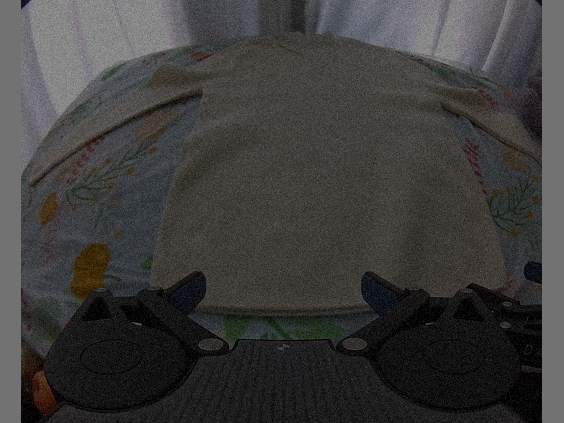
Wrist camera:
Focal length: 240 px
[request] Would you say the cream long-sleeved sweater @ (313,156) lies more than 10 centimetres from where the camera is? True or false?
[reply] True
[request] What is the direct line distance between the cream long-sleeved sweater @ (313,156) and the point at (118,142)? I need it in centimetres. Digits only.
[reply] 29.5
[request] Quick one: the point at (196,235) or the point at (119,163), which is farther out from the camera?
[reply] point at (119,163)
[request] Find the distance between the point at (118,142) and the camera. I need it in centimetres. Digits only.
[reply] 30.3
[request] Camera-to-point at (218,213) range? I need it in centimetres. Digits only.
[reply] 23.2
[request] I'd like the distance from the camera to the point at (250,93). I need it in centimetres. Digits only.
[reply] 32.6
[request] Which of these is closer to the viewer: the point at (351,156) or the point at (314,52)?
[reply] point at (351,156)
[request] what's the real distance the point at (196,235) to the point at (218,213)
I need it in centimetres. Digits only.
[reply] 3.0
